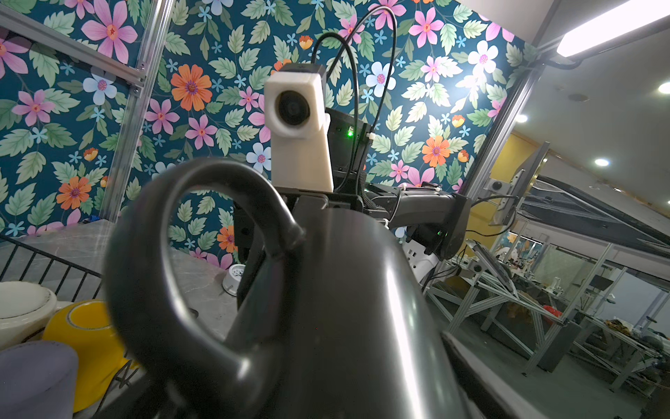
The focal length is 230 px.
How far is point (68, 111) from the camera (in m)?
0.526
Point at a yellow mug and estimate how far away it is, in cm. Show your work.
Position in the image: (86, 326)
Edges: (67, 307), (105, 393)
Span in the image = √((105 − 67)² + (393 − 307)²) = 94 px
Actual span ≈ 11.7 cm
Distance from the camera = focal length × actual span / span in the image = 230 × 11.7 / 94 = 28.6 cm
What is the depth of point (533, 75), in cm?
66.9
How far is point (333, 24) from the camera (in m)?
0.662
